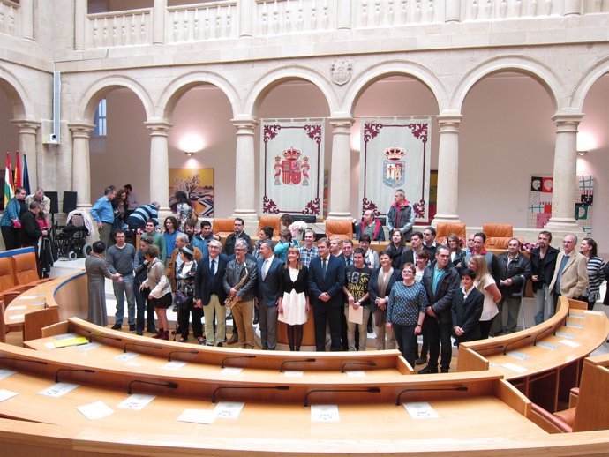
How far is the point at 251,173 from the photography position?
13164 mm

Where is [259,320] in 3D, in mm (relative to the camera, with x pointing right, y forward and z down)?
(-689, 7711, 1399)

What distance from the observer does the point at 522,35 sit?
35.6ft

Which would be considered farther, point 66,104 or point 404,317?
point 66,104

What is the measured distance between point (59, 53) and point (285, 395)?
1397cm

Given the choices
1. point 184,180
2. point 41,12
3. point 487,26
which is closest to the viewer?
point 487,26

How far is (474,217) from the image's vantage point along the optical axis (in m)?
15.2

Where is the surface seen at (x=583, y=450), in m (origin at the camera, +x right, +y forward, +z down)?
(1.21, 2.20, 0.96)

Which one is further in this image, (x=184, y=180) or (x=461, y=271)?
(x=184, y=180)

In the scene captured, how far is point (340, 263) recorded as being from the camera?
691 centimetres

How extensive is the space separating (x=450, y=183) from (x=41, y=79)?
11.2 meters

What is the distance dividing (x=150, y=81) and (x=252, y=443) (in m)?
12.9

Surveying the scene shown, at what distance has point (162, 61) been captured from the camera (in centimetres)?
1336

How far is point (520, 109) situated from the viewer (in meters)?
14.7

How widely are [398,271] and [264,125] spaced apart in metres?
7.34

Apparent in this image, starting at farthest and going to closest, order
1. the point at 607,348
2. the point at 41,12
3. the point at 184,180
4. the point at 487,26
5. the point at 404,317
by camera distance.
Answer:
1. the point at 184,180
2. the point at 41,12
3. the point at 487,26
4. the point at 607,348
5. the point at 404,317

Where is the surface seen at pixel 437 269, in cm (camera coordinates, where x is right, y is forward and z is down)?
(167, 638, 52)

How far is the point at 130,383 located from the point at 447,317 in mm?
3897

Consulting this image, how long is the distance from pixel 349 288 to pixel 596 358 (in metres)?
3.54

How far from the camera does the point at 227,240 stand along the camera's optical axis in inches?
355

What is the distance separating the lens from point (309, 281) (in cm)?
694

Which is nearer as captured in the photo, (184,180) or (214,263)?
(214,263)

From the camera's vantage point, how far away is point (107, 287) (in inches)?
438
